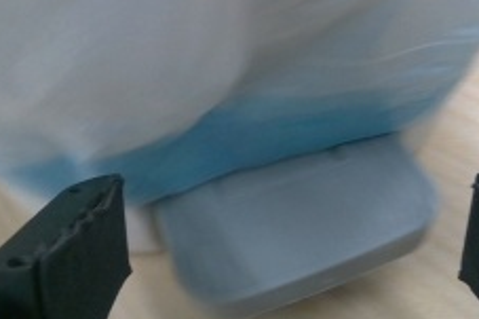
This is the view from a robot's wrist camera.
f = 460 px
Measured end to end, the grey foot pedal at 296,224 is approximately 7.1 centimetres.
